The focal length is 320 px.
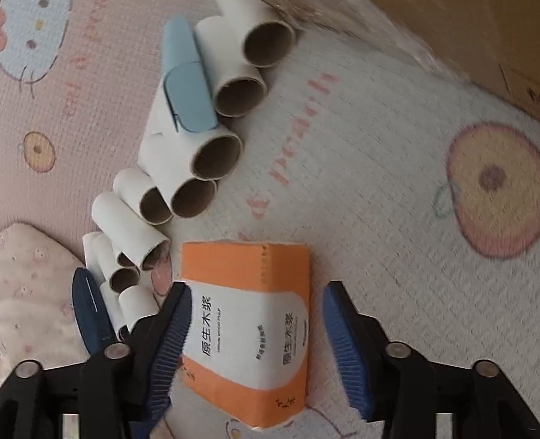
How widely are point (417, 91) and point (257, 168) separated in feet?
0.41

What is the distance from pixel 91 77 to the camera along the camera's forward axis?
31.5 centimetres

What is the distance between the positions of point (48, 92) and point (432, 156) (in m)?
0.42

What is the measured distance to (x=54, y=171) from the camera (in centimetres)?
37.2

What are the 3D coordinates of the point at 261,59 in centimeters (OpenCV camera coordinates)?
(-0.6, -12.3, 22.5)

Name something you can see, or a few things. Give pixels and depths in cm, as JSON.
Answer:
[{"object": "light blue case", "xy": [185, 87], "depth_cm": 20.5}, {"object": "floral pink cushion", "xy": [9, 300], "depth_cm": 35.6}]

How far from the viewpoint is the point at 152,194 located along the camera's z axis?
28.8cm

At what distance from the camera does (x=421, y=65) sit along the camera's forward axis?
0.14m

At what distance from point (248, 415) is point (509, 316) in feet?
0.48

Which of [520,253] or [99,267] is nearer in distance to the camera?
[520,253]

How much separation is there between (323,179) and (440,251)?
0.272 ft

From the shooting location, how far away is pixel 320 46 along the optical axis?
0.20 m

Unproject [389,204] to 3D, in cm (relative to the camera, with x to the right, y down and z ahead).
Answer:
(6.2, -0.7, 15.8)

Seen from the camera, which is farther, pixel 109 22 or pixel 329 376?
pixel 109 22

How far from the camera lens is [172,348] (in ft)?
0.30

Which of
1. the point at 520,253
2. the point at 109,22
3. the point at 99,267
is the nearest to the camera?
the point at 520,253

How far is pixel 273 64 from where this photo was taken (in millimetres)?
224

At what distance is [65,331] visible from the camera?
1.141 ft
